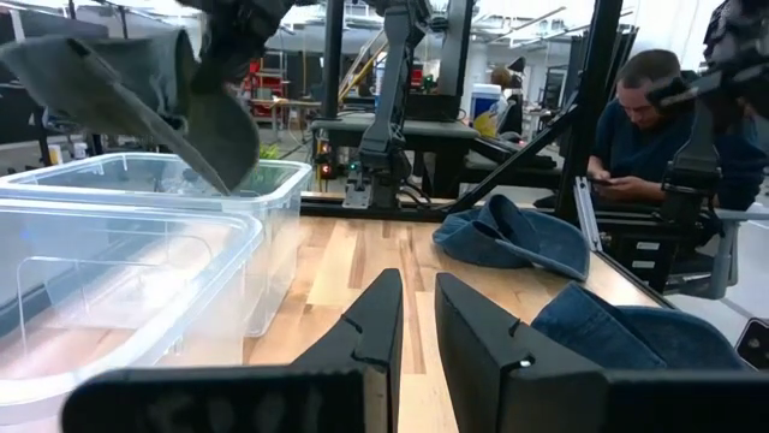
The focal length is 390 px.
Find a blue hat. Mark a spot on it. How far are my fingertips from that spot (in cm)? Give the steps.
Where the fingertips would meet: at (424, 288), depth ~ 11.0 cm
Blue hat: at (546, 236), depth ~ 62.4 cm
Ahead = object depth - fingertip depth = 62.4 - 11.0 = 51.4 cm
Right of the fingertips ~ 24.4 cm
Down from the fingertips ~ 0.6 cm
Straight-line distance = sqrt(ahead**2 + right**2 + down**2) = sqrt(51.4**2 + 24.4**2 + 0.6**2) = 56.9 cm
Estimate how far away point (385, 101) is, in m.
0.70
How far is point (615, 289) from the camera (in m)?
0.52
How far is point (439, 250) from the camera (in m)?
0.61
